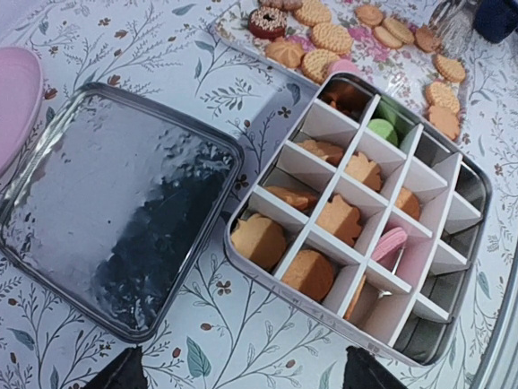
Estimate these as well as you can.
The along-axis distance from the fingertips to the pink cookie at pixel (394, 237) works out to 11.0 cm.
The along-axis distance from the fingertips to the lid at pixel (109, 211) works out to 14.8 cm.
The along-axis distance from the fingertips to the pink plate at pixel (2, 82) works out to 23.5 cm.
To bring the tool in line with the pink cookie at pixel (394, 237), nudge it right.
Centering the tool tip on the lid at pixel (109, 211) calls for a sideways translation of 11.1 cm left.
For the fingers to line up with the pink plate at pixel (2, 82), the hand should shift 28.5 cm left.
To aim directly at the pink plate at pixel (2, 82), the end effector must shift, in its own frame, up.
